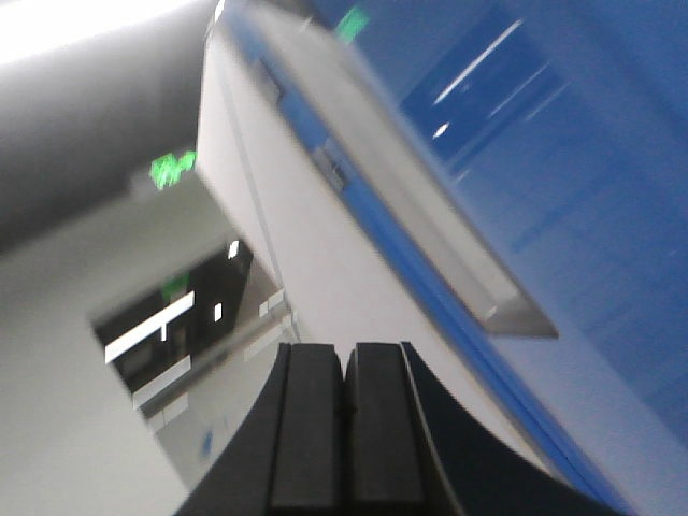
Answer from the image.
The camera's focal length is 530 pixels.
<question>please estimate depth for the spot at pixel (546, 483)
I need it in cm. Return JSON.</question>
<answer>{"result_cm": 7.0}</answer>
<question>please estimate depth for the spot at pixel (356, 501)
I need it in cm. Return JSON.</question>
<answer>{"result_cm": 7.3}</answer>
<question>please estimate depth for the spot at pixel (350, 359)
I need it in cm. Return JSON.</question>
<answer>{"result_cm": 10.6}</answer>
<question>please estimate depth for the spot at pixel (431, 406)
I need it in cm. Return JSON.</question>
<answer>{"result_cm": 8.9}</answer>
